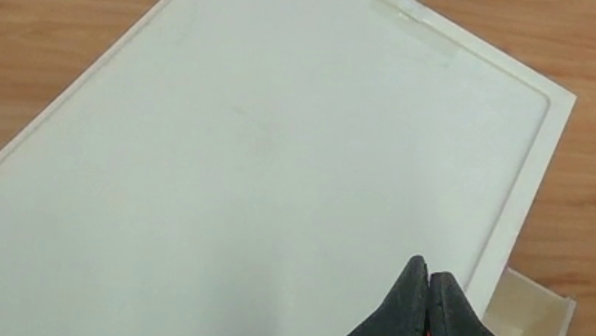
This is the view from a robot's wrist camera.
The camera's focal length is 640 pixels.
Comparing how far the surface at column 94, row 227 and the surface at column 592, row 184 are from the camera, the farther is the surface at column 592, row 184.
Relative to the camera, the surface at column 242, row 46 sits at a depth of 10.6 inches.
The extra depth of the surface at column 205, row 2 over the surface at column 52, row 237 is 2.1 inches.
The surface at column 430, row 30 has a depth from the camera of 11.3 inches.
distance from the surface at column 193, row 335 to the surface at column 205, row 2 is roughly 5.4 inches
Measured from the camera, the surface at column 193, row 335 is 8.3 inches away.
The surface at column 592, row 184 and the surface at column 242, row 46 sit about 15.9 inches from each other.
